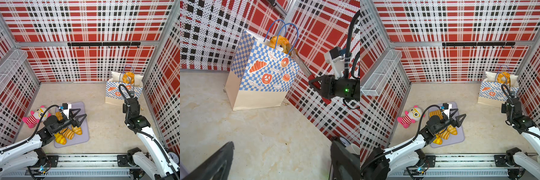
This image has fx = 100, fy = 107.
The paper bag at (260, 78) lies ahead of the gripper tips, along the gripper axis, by 33 cm.
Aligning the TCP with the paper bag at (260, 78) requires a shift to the left.
